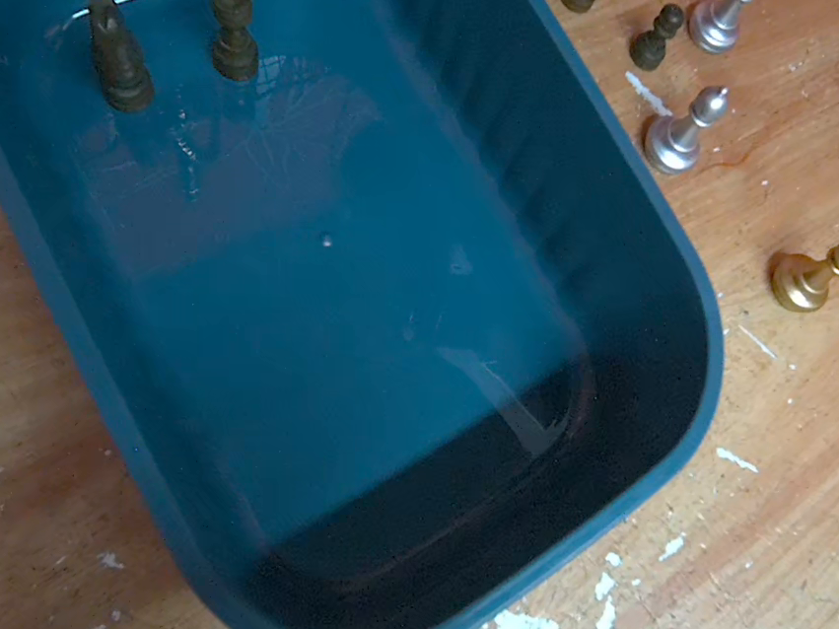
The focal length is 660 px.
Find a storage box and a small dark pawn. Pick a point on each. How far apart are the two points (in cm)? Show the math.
Storage box: pixel (618, 220), depth ≈ 21.6 cm
Small dark pawn: pixel (656, 36), depth ≈ 29.2 cm
Gap across the image ≈ 9.8 cm
Depth gap = 29.2 - 21.6 = 7.6 cm
Straight-line distance = √(gap across the image² + depth gap²) = √(9.8² + 7.6²) = 12.4 cm
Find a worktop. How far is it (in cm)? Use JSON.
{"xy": [835, 607], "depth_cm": 25.8}
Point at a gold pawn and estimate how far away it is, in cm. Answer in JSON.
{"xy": [818, 274], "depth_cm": 27.8}
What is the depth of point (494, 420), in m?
0.237
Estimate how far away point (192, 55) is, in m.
0.242
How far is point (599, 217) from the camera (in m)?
0.221
